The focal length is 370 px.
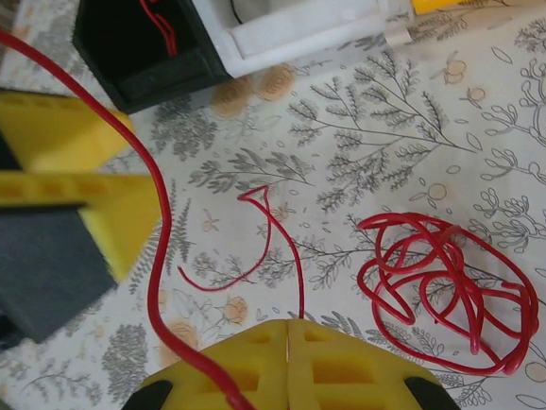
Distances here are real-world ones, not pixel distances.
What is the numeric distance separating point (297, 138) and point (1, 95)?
16.0 cm

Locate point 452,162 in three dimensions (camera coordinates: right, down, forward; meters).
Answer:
(0.093, -0.022, 0.188)

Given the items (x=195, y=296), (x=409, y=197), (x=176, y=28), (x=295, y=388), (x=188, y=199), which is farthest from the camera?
(x=176, y=28)

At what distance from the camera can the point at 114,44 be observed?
30.9 cm

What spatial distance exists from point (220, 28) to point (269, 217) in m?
0.124

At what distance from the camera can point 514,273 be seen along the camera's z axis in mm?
164

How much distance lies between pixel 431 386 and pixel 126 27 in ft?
1.183

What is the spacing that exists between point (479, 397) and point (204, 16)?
9.95 inches

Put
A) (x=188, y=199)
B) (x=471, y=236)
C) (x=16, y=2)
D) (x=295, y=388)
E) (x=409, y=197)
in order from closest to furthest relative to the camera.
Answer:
(x=295, y=388)
(x=471, y=236)
(x=409, y=197)
(x=188, y=199)
(x=16, y=2)

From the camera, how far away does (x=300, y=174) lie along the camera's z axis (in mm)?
238

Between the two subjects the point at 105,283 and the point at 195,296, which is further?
the point at 195,296

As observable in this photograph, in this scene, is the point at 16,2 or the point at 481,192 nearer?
the point at 481,192

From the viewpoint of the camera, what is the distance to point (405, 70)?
0.694ft

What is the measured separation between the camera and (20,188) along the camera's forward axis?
4.65 inches

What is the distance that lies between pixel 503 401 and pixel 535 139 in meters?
0.120

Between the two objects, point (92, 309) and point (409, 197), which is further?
point (92, 309)

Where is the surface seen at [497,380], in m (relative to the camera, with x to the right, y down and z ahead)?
(0.099, 0.077, 0.161)

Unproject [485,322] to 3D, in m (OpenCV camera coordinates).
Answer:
(0.097, 0.054, 0.167)

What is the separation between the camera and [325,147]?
9.12 inches

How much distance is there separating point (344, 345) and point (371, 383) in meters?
0.010

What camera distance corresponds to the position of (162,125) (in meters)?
0.327

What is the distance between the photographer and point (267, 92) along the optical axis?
26.7 cm

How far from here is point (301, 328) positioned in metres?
0.083
